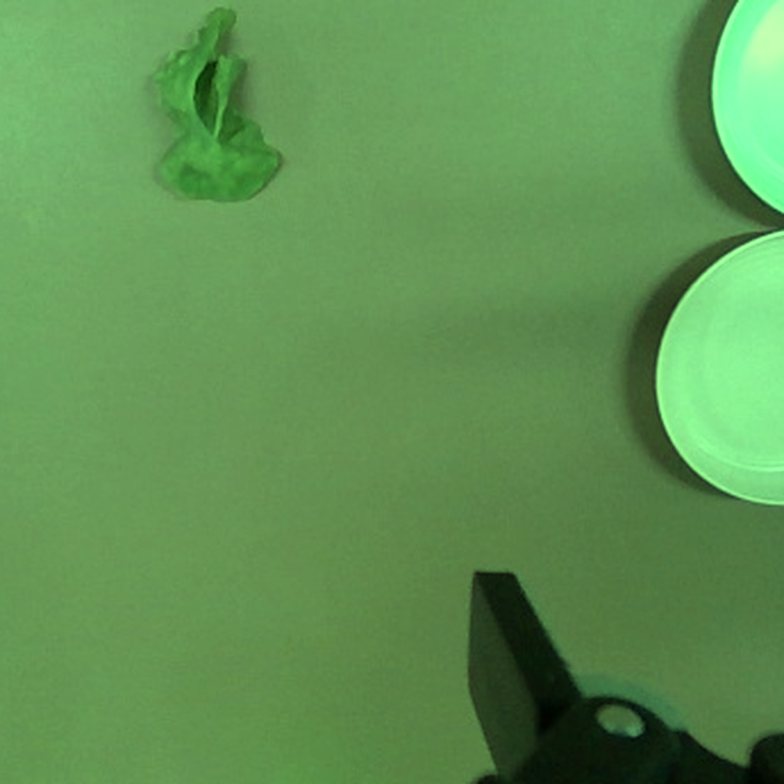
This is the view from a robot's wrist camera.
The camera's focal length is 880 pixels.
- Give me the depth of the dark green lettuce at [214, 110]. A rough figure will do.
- 56 centimetres
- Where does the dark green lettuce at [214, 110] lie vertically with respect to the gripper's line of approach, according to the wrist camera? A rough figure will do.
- 14 centimetres up
